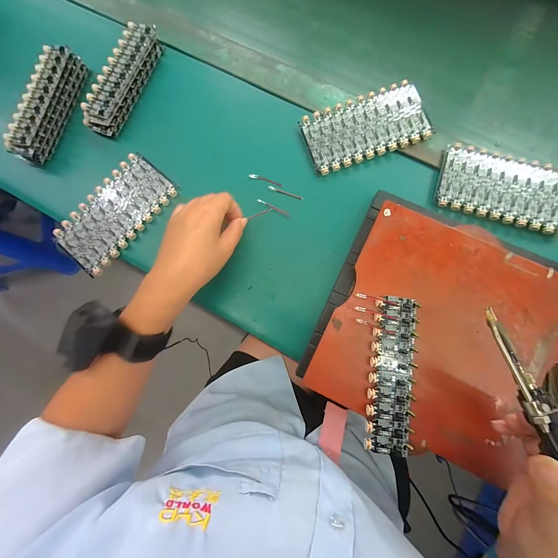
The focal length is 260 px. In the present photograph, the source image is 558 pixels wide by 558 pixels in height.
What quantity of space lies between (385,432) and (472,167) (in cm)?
33.8

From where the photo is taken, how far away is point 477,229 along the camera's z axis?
0.307 metres

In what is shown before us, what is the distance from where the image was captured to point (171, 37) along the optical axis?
0.392 meters

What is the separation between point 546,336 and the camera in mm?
279

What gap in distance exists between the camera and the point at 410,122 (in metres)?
0.353

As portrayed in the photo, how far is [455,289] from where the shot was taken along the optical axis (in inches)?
11.54

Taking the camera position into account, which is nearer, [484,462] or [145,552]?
[145,552]

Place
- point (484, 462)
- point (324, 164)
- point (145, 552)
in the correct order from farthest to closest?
point (324, 164), point (484, 462), point (145, 552)

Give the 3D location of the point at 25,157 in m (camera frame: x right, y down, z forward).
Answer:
(-0.345, -0.165, 0.360)

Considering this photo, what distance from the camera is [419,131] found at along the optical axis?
350 mm

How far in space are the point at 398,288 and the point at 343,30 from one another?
1.318 feet

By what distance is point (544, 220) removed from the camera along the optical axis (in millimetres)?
322

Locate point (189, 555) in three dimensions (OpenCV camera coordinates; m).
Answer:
(-0.055, 0.168, 0.161)

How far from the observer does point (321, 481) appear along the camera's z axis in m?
0.234

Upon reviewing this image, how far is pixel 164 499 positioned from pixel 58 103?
0.498m

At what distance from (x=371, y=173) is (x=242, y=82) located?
0.228 metres

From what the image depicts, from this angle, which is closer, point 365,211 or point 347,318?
point 347,318

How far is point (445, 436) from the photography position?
0.270 metres

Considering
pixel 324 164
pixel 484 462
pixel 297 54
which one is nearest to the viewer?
pixel 484 462

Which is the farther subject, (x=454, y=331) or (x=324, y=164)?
(x=324, y=164)

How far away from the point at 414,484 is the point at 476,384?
0.303m

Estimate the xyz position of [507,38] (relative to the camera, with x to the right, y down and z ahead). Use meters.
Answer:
(0.325, -0.343, 0.376)

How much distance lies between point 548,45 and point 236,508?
673 mm
